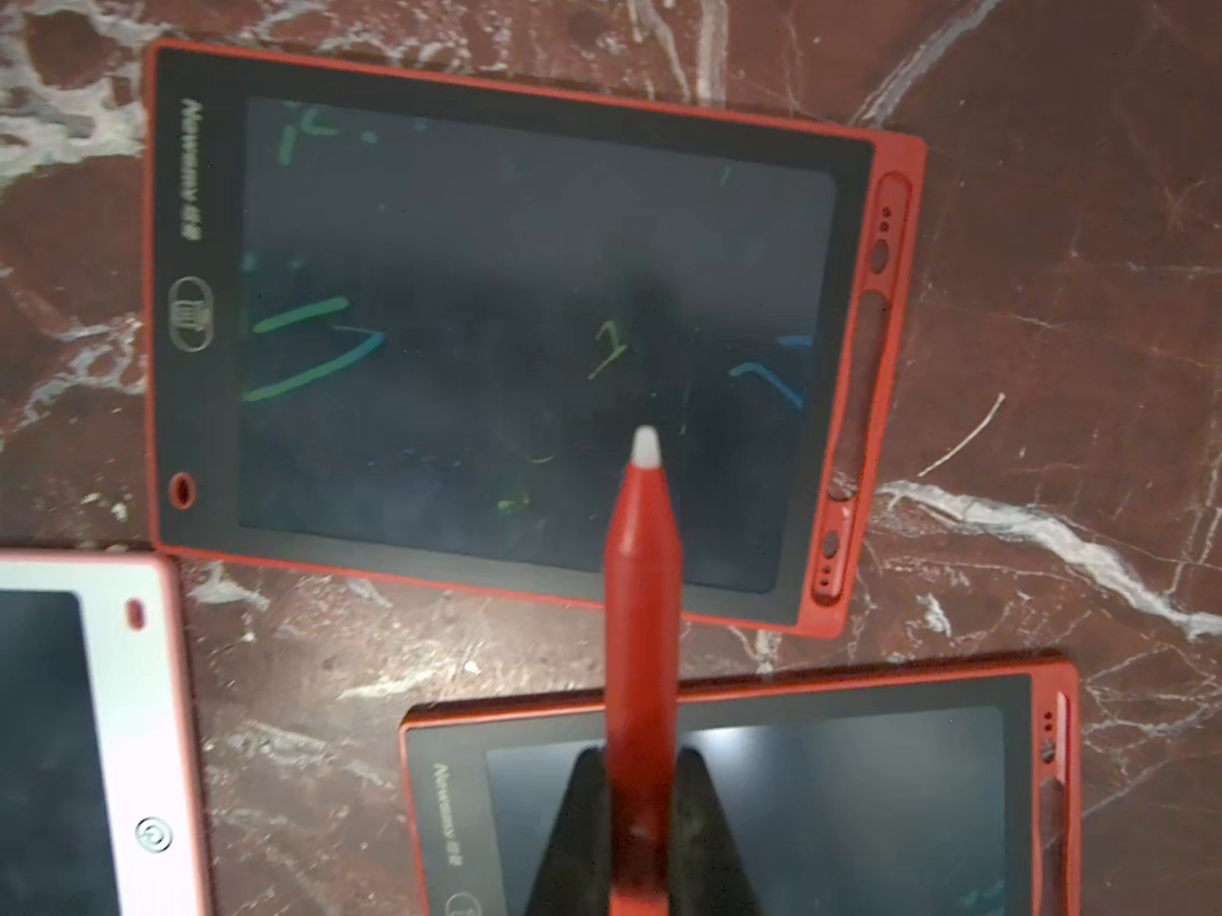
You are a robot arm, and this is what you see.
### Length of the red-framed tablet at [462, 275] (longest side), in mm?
Approx. 226 millimetres.

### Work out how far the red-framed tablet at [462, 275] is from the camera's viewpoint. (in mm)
Approx. 188 millimetres.

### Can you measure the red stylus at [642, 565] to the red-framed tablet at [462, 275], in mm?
Approx. 131 millimetres.

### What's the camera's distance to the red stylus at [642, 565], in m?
Approx. 0.083 metres.

